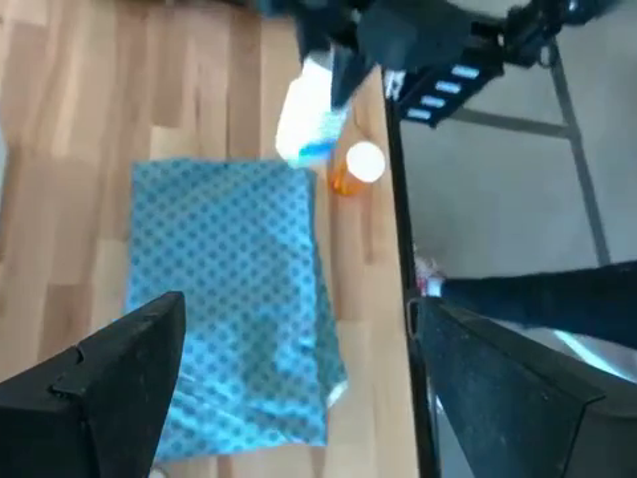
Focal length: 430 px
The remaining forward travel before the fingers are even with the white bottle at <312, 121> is 28.4 centimeters.
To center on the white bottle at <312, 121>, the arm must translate right.
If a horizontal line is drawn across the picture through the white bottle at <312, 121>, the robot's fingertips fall below it.
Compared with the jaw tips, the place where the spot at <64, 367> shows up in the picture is lower.
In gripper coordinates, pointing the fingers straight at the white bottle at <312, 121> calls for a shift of 2.5 centimeters right and 2.7 centimeters up.
